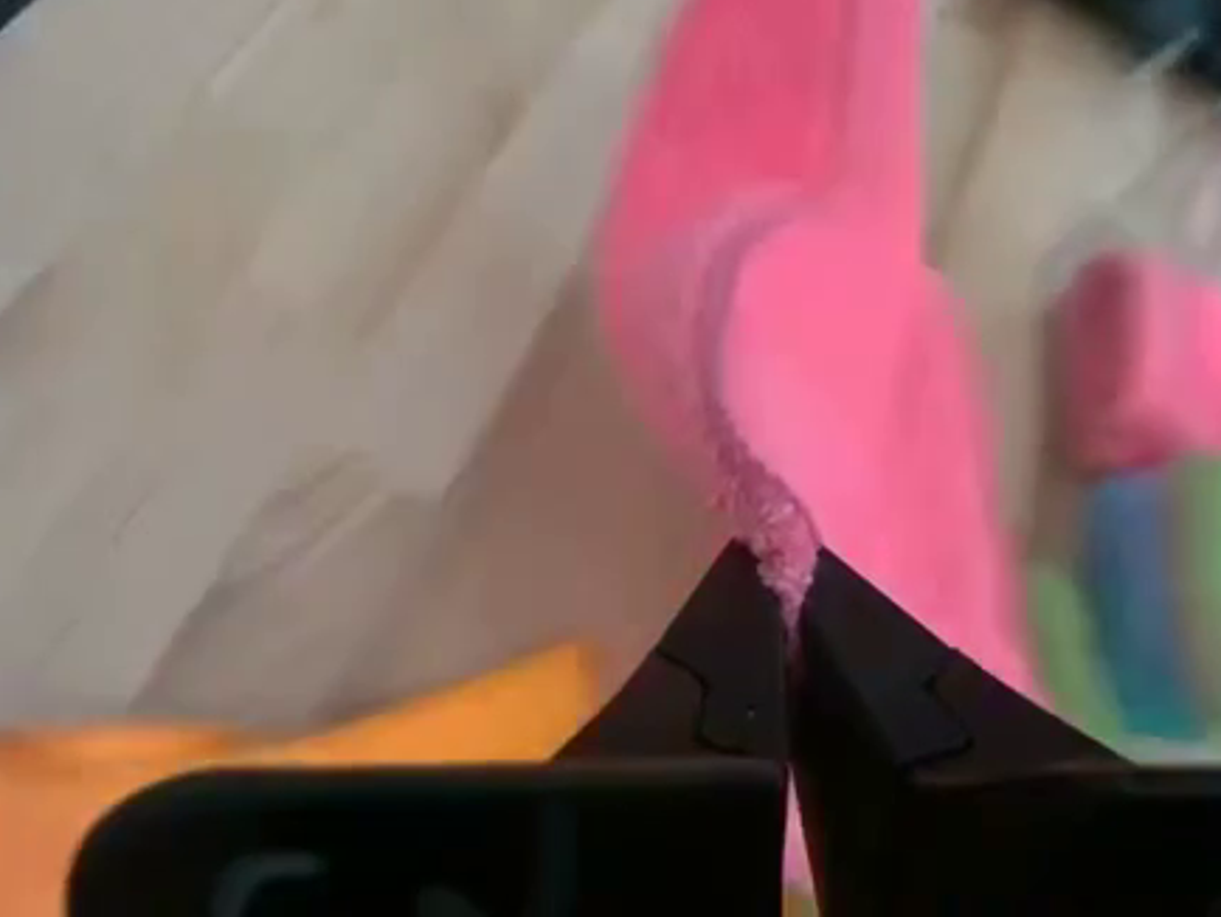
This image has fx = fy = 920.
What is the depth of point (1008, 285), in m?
0.420
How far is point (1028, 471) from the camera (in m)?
0.391
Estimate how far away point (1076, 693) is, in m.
0.323
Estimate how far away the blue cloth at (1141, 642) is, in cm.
35.5
